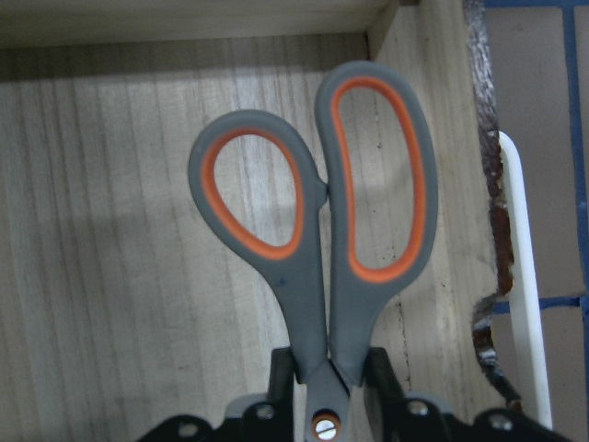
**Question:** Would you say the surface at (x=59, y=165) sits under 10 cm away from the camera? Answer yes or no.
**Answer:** No.

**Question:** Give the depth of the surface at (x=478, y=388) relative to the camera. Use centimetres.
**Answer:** 18.1

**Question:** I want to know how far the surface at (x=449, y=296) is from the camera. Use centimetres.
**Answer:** 19.2

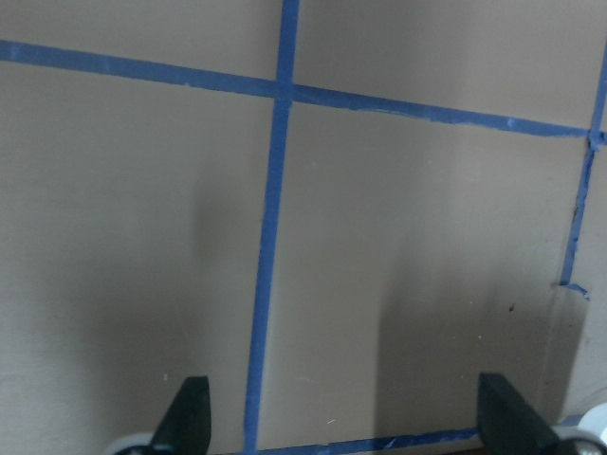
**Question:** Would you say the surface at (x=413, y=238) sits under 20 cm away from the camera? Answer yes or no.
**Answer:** No.

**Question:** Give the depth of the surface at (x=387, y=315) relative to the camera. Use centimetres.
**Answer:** 30.9

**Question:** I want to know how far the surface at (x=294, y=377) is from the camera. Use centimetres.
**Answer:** 29.5

